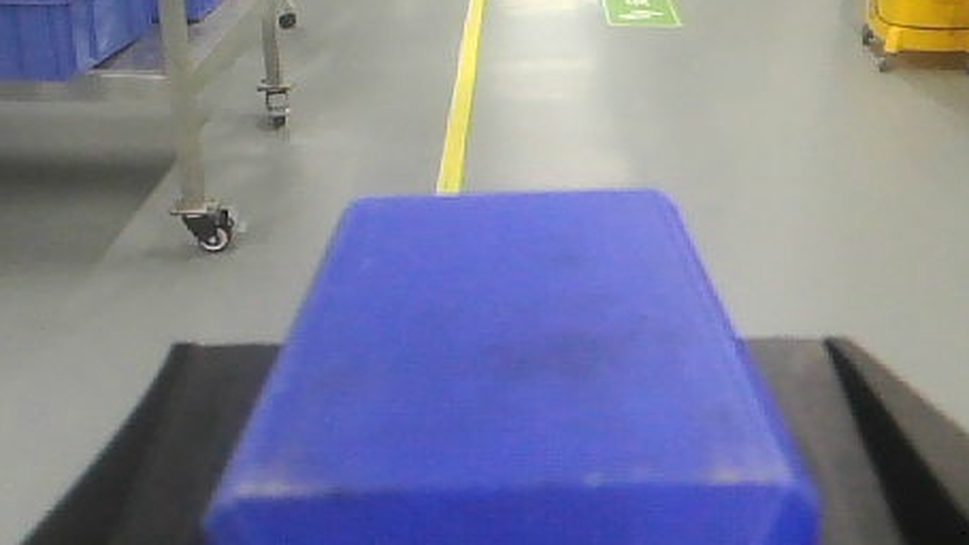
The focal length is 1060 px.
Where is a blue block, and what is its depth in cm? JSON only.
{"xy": [514, 458], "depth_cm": 7.4}
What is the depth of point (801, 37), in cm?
352.5
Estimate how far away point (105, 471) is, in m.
0.087
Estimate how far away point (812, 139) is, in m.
2.731
